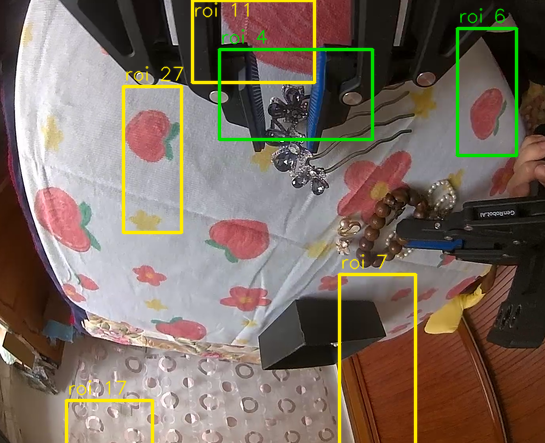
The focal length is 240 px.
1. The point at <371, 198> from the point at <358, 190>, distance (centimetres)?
1.6 centimeters
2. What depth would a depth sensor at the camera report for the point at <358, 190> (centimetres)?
17.1 centimeters
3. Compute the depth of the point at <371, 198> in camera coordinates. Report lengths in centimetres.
17.8 centimeters
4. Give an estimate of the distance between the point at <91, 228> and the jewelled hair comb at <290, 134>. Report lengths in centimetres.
18.5 centimeters
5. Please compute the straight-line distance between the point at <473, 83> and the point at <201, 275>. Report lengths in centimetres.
28.7 centimeters
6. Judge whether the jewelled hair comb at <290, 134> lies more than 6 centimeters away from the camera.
yes
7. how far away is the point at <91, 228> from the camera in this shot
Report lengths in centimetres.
17.1 centimeters
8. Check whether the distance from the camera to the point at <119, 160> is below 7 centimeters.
no
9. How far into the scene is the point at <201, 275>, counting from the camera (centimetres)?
22.4 centimeters
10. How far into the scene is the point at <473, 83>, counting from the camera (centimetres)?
11.0 centimeters
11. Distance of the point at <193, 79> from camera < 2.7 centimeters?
no
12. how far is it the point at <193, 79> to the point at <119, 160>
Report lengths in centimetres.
10.3 centimeters
